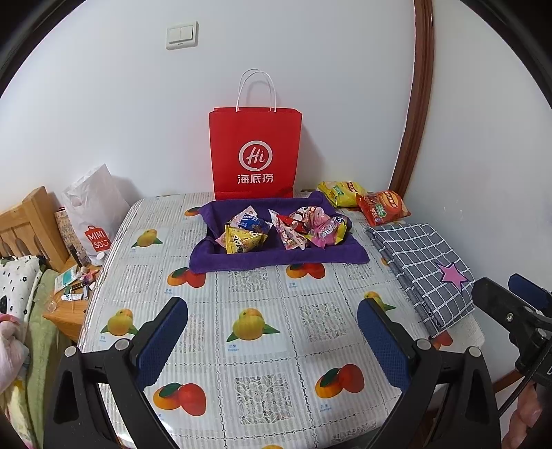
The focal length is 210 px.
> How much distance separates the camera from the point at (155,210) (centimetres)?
approximately 57 cm
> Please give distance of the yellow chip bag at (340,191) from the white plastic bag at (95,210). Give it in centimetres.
approximately 75 cm
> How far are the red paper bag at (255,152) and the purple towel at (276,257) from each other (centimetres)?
approximately 27 cm
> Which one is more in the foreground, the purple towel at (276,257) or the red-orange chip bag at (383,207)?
the purple towel
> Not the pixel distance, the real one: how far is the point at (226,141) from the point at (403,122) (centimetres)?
approximately 66 cm
